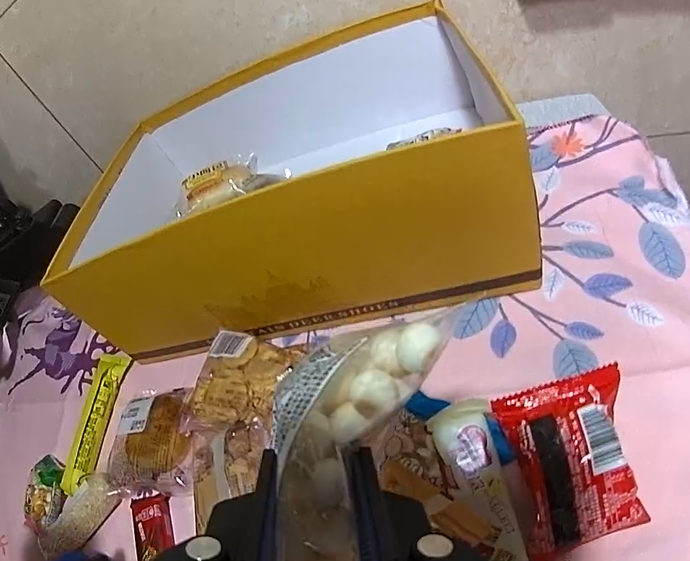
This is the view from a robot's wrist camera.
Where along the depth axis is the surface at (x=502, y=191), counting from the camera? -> 20.4 centimeters.
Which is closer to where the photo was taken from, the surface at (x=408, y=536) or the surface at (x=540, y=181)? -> The surface at (x=408, y=536).
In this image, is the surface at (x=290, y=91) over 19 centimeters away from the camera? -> Yes.
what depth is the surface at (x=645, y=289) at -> 22.7 centimeters.
